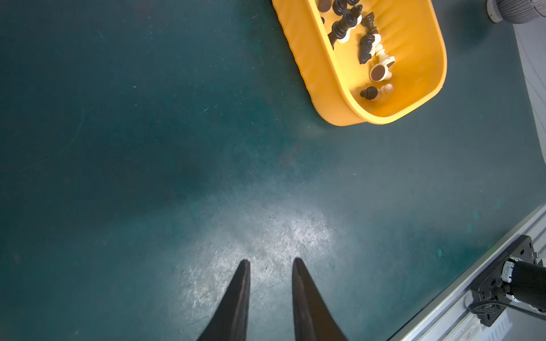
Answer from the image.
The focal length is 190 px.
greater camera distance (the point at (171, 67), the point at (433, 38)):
The point at (433, 38)
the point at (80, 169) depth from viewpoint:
149 millimetres
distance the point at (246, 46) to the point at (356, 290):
296 millimetres
